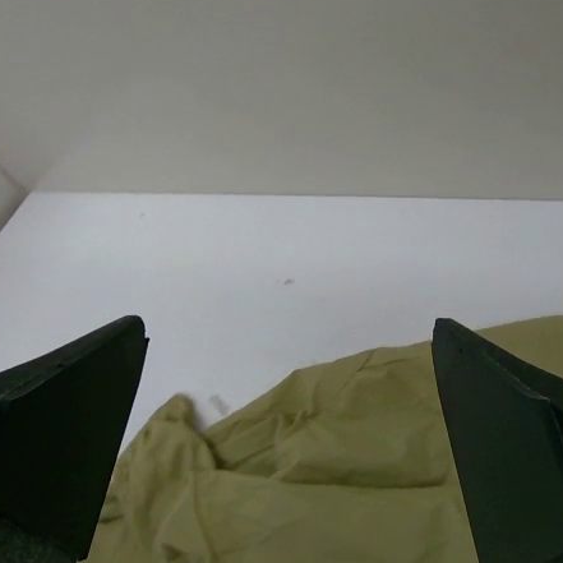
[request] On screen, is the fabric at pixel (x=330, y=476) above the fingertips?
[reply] No.
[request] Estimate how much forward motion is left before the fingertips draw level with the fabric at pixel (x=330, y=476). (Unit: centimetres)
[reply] Close to 5.3 cm.
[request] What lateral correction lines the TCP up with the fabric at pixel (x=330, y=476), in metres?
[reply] My estimate is 0.026 m to the right.
